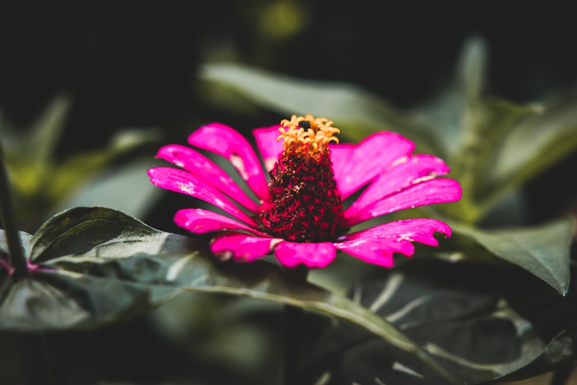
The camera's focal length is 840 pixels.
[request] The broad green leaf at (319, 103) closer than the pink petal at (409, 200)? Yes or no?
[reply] No.
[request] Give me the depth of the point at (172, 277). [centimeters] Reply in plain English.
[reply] From the lens, the point at (172, 277) is about 13.5cm away.
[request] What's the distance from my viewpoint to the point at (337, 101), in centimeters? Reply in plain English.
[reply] From the viewpoint of this photo, the point at (337, 101) is 21.9cm away.
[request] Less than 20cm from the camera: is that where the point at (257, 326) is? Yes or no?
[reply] No.
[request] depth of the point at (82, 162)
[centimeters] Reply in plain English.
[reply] The range from the camera to the point at (82, 162) is 23.3cm.
